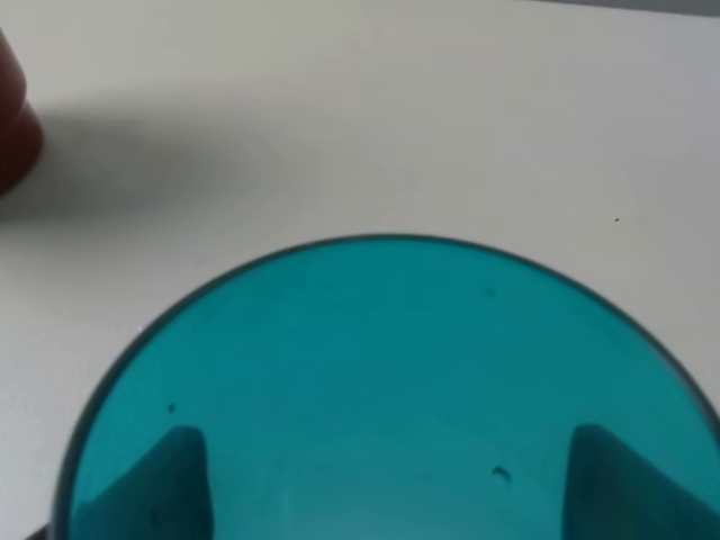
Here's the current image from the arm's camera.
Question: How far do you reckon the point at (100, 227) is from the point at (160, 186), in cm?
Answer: 2.6 cm

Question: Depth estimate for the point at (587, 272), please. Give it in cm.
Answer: 21.3 cm

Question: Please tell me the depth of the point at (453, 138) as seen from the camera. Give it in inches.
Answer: 10.1 in

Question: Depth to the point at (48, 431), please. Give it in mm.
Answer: 192 mm

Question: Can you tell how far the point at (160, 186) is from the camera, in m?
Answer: 0.250 m

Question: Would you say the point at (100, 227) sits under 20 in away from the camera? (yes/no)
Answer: Yes

